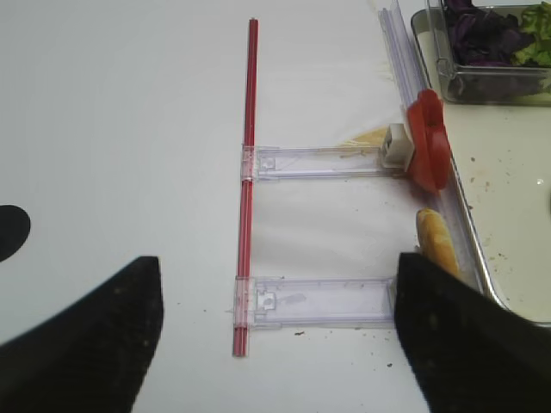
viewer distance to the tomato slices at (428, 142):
343 mm.
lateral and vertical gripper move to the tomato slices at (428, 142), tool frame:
Right: 124 mm, down: 21 mm.
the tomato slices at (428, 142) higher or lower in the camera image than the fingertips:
Higher.
